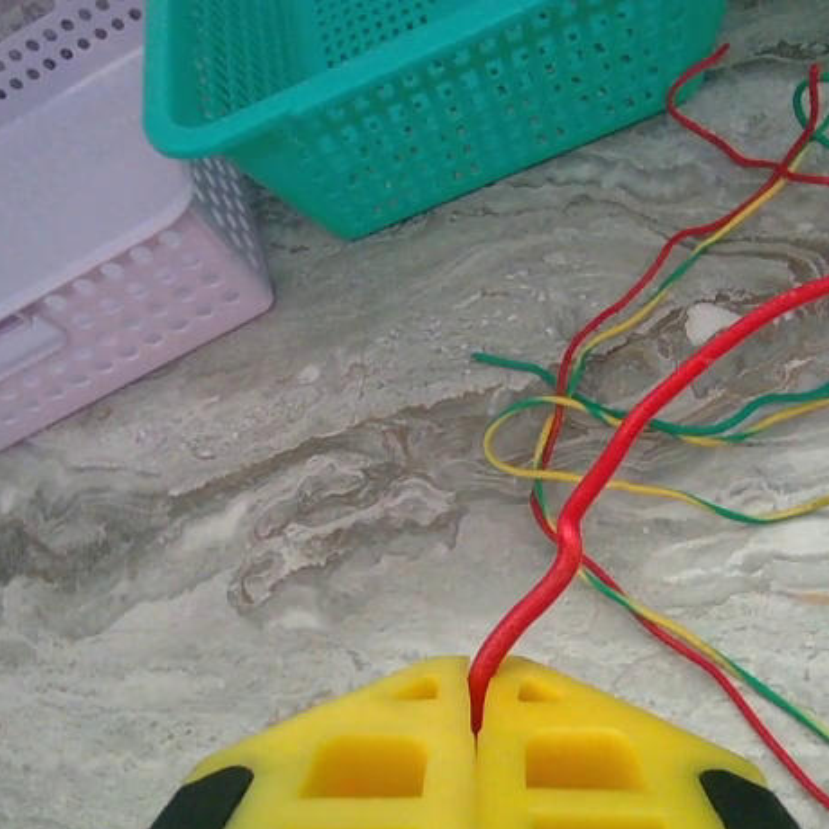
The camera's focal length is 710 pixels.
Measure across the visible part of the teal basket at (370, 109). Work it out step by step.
Actual span ≈ 21.4 cm
Opposite edges: (146, 118), (638, 118)
Span in the image = 638 - 146 = 492 px
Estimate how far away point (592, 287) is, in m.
0.306
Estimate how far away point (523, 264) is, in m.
0.323
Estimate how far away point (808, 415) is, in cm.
25.2
